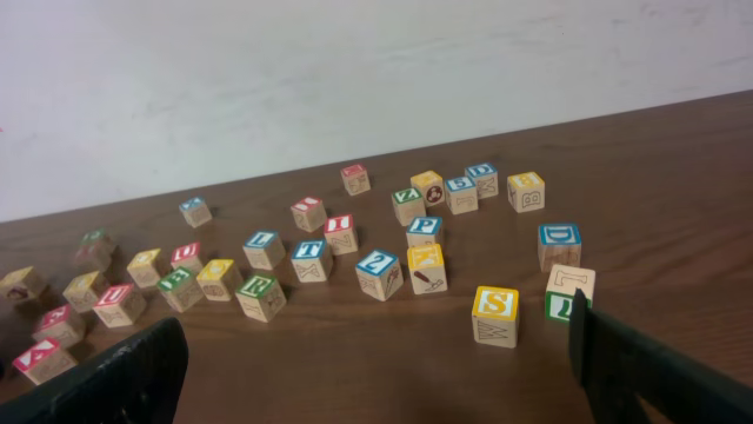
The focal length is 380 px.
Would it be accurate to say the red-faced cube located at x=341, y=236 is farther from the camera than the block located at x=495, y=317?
yes
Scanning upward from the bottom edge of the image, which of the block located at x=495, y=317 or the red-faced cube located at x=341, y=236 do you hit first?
the block
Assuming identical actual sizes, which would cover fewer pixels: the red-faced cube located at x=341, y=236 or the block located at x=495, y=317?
the red-faced cube
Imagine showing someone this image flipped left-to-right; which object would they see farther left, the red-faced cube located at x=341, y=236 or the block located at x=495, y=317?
the block
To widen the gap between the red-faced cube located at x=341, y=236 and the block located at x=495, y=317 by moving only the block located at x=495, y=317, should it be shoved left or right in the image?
right
